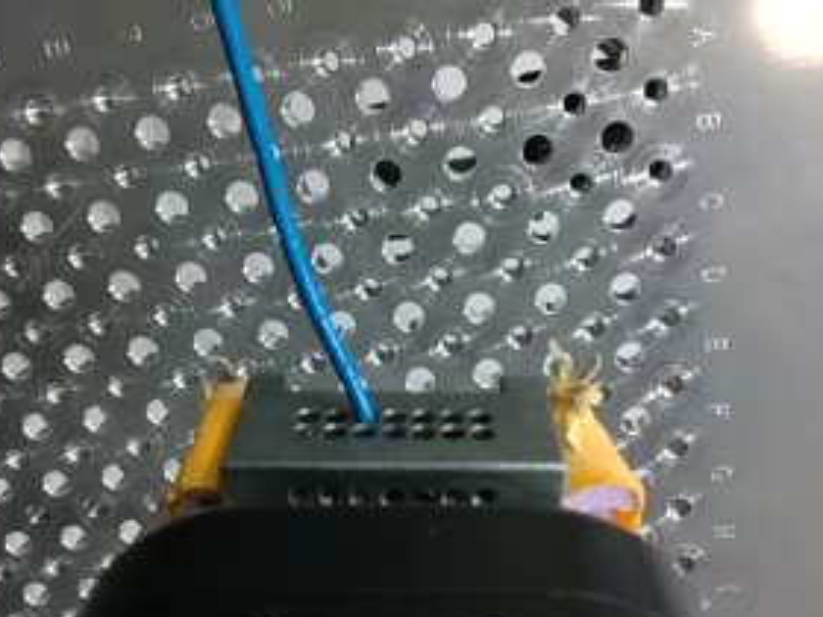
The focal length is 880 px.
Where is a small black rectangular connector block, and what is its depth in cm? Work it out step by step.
Location: (457, 448)
Opposite edges: (233, 440), (557, 443)
Size in pixels = sqrt((557 - 233)**2 + (443 - 440)**2) = 324 px
Actual size ~ 4.0 cm
Distance from the camera = focal length * actual size / size in pixels = 880 * 4.0 / 324 = 10.9 cm
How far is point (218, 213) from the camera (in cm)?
24.9
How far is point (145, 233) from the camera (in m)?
0.251
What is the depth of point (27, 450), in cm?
28.0
